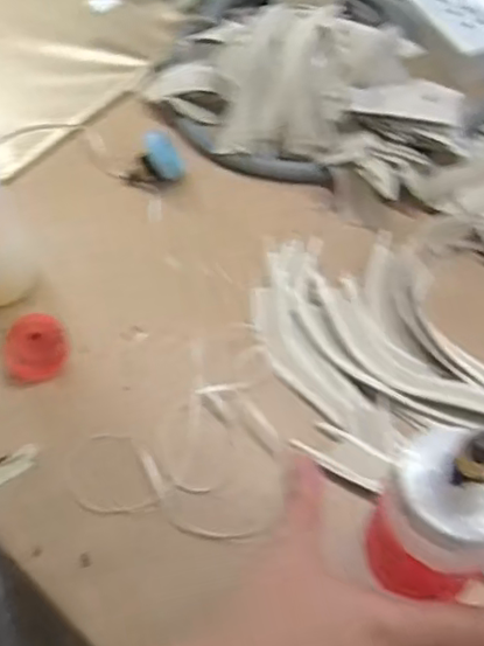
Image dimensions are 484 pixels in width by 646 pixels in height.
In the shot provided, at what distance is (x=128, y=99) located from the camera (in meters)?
0.67

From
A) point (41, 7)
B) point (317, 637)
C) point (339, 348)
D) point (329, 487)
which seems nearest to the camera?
point (317, 637)

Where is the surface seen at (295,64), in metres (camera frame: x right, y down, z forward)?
(0.045, -0.217, 0.598)

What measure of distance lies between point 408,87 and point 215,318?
0.29 metres

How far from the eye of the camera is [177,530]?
45.5 centimetres

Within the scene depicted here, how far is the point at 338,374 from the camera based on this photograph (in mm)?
512

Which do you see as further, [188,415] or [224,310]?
[224,310]

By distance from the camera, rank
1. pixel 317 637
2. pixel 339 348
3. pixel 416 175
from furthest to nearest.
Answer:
pixel 416 175 > pixel 339 348 > pixel 317 637

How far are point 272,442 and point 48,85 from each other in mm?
417

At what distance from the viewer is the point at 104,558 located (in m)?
0.44

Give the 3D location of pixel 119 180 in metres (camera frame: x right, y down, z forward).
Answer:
(-0.108, -0.125, 0.615)

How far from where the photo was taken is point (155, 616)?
0.43m

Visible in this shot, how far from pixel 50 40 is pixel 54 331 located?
38.4cm

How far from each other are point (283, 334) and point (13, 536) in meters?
0.23

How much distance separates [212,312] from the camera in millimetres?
543

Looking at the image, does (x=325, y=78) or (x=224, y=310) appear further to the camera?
(x=325, y=78)

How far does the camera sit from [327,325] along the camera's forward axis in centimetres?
52.9

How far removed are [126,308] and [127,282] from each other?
2.4 centimetres

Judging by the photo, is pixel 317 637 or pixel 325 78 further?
pixel 325 78

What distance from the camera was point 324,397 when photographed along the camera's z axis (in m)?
0.50

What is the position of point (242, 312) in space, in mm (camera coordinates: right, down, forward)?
(-1, -9, 542)

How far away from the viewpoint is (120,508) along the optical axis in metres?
0.46

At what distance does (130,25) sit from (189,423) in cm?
46.3
